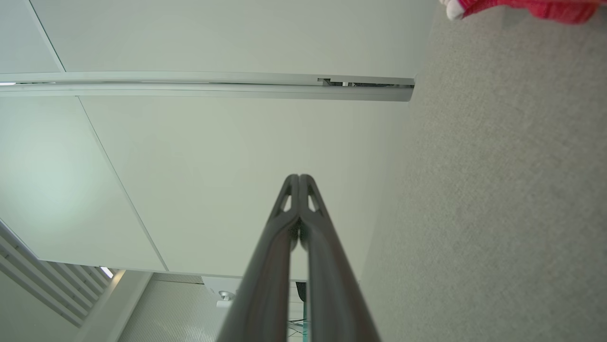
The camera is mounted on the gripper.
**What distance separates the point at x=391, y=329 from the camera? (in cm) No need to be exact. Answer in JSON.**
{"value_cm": 38}

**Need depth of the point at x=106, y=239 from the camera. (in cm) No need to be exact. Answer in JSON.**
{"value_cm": 112}

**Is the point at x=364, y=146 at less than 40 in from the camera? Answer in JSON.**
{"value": true}

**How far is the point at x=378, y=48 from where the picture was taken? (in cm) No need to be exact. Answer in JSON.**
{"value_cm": 59}

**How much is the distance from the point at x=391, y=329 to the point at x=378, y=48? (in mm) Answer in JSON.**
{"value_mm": 619}

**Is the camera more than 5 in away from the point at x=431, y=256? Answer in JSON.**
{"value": true}

